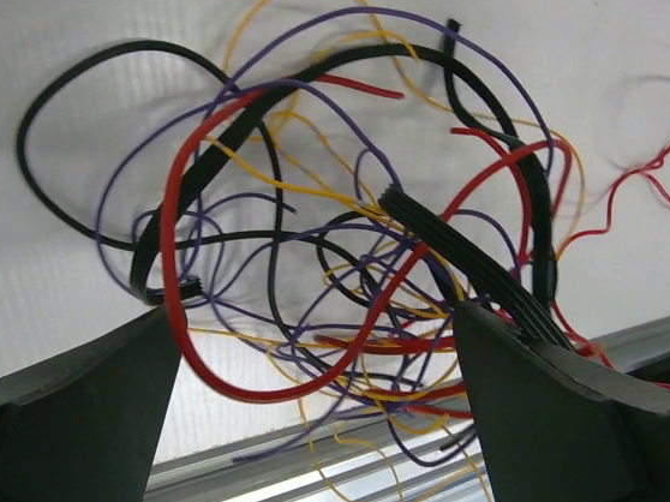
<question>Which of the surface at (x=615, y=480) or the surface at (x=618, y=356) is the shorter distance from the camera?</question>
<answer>The surface at (x=615, y=480)</answer>
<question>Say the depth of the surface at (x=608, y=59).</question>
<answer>26.7 centimeters</answer>
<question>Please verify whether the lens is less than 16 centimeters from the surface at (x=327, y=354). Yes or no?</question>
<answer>No</answer>
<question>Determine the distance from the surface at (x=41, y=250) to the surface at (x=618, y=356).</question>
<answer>43.2 centimeters</answer>
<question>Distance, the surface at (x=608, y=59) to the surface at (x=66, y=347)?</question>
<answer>31.5 centimeters</answer>
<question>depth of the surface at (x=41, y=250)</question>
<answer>17.0 centimeters</answer>
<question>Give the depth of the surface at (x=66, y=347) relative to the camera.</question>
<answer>18.8 centimeters</answer>
